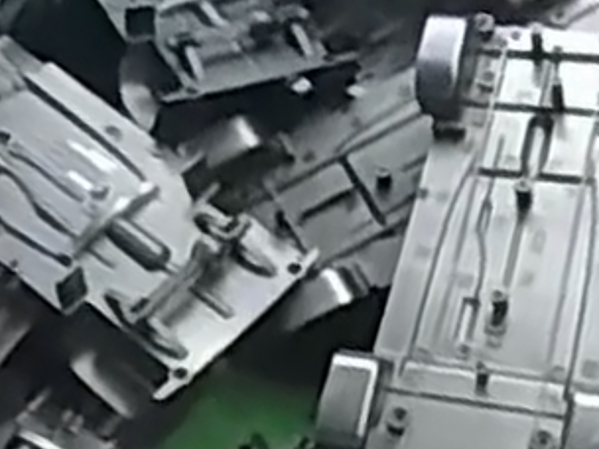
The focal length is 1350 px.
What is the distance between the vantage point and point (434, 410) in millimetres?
383

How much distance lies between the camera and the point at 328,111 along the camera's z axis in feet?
1.612

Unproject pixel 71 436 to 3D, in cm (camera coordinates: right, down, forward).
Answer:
(-7.2, 6.7, 43.0)

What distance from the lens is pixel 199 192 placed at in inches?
17.53

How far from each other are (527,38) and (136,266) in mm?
152

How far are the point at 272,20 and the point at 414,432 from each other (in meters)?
0.169

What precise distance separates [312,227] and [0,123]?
11.4 cm

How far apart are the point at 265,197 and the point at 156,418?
88mm

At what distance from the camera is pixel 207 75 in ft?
1.512

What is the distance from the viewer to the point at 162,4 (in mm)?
496

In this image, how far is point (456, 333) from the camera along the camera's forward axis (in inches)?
15.72

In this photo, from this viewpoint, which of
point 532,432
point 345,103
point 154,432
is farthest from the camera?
point 345,103

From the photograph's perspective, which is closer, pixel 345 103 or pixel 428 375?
pixel 428 375

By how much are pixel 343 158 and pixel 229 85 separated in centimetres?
4.8

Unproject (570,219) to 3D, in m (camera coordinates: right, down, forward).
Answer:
(0.083, -0.002, 0.415)

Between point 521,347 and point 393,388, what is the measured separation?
0.129ft

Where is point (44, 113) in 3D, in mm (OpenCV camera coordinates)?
(-89, -39, 470)

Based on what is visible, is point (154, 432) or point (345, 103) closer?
point (154, 432)

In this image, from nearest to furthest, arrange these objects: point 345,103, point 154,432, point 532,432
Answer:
point 532,432 < point 154,432 < point 345,103

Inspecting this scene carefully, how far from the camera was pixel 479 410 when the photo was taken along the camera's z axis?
38.2 centimetres

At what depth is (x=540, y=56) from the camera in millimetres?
452

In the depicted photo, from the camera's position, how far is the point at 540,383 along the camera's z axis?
1.256ft
